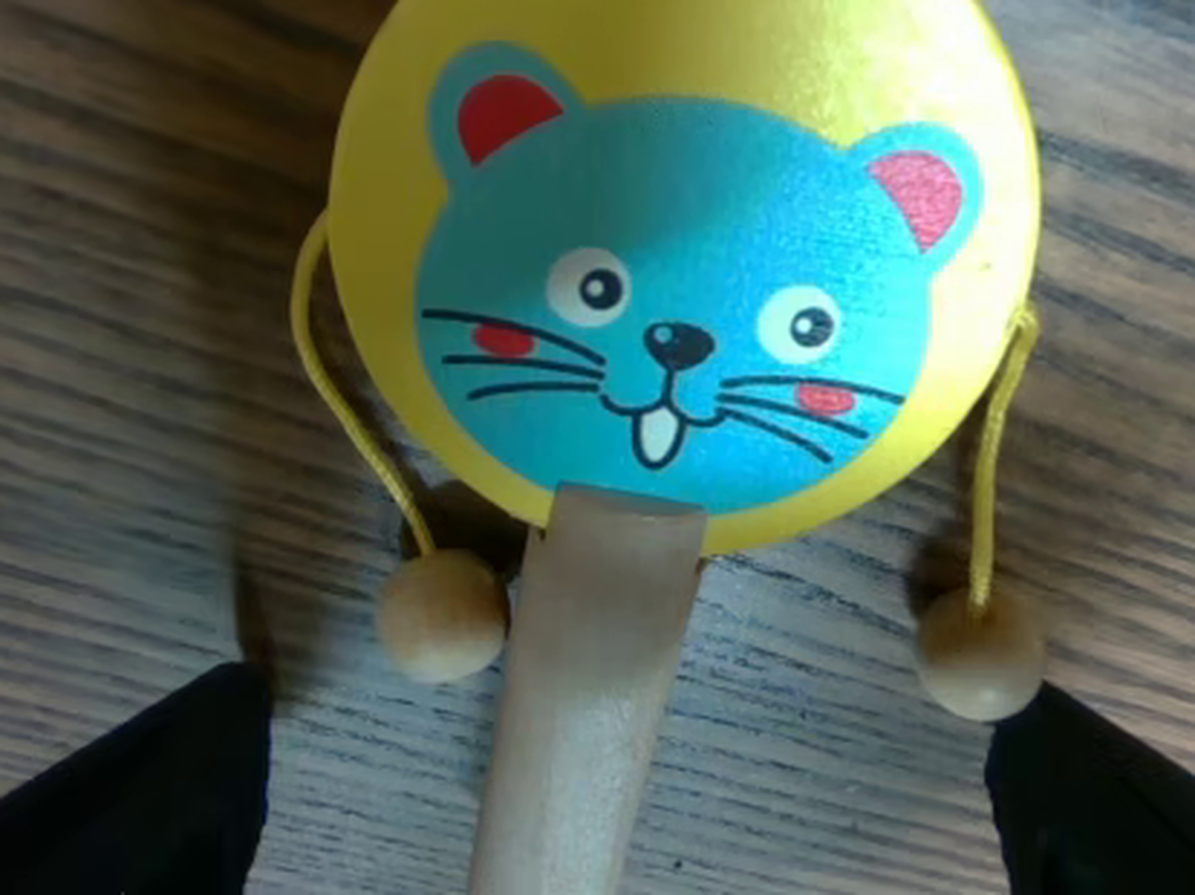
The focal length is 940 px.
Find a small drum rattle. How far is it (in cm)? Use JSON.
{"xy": [673, 232], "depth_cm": 6.4}
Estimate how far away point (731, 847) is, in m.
0.109
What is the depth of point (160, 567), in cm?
9.1
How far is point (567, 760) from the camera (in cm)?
8.2
